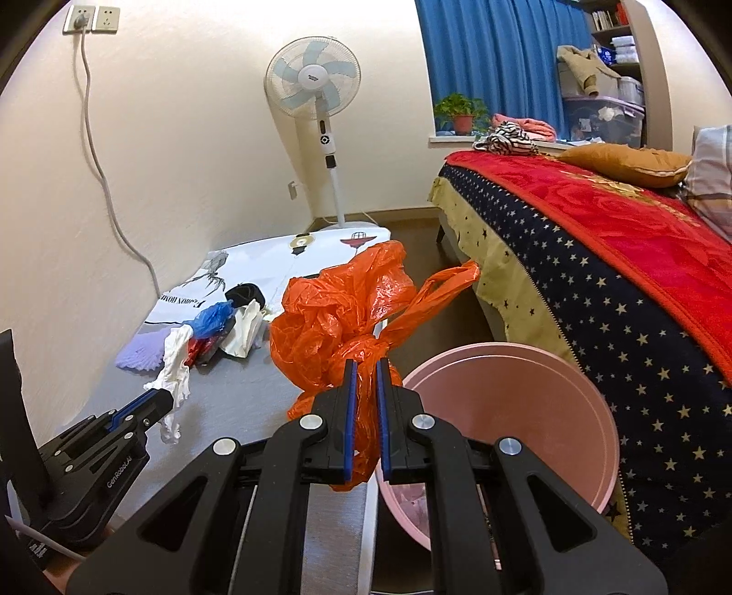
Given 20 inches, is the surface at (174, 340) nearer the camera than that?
yes
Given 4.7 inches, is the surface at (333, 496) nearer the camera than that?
no
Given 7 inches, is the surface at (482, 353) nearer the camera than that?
no
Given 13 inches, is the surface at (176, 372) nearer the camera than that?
yes
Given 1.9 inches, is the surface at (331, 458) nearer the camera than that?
no
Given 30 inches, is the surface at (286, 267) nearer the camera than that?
yes
